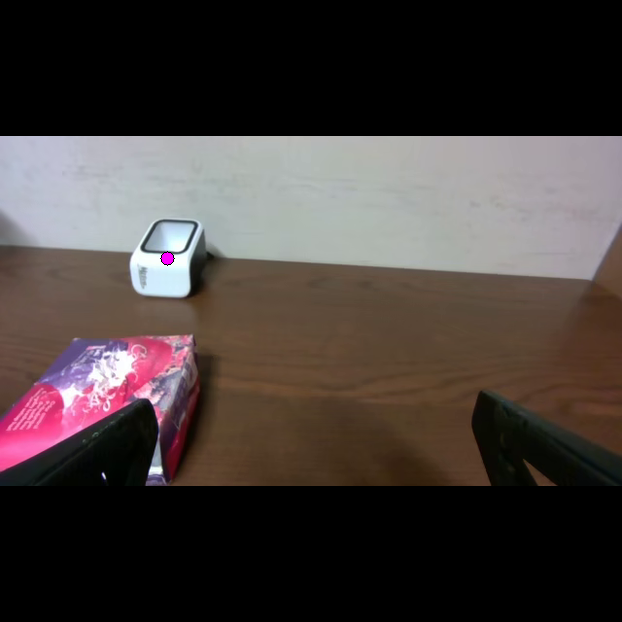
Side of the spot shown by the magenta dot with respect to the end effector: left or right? left
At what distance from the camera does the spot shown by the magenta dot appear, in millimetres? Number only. 445
